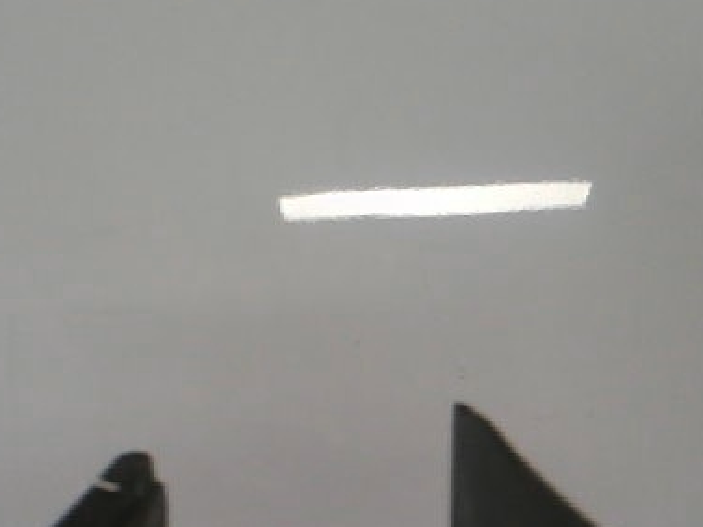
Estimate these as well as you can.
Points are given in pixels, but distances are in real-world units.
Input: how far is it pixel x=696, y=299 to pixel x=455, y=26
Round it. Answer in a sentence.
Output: The direct distance between pixel x=696, y=299 and pixel x=455, y=26 works out to 15 cm.
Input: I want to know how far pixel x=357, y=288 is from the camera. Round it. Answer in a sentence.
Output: Pixel x=357, y=288 appears at a camera distance of 39 cm.
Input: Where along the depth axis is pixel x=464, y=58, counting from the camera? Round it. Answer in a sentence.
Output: From the look of it, pixel x=464, y=58 is 38 cm from the camera.
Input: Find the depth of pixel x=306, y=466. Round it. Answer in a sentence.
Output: The camera depth at pixel x=306, y=466 is 39 cm.
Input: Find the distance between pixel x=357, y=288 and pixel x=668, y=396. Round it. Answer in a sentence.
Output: From pixel x=357, y=288 to pixel x=668, y=396 it is 13 cm.
